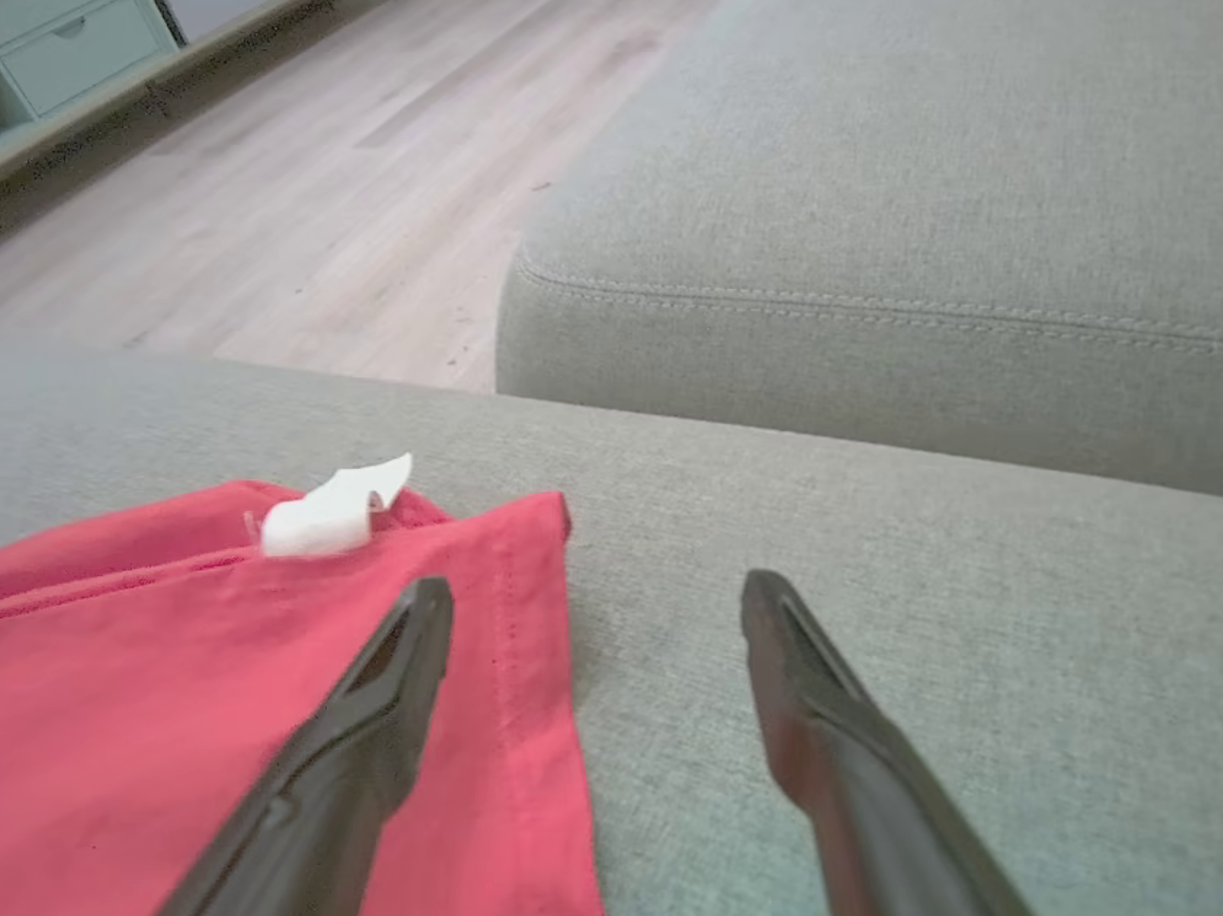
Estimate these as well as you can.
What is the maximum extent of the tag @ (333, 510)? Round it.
4 centimeters
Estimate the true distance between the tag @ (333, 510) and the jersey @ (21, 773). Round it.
8 centimeters
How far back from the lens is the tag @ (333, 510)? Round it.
17 centimeters
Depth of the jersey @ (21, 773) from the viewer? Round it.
14 centimeters
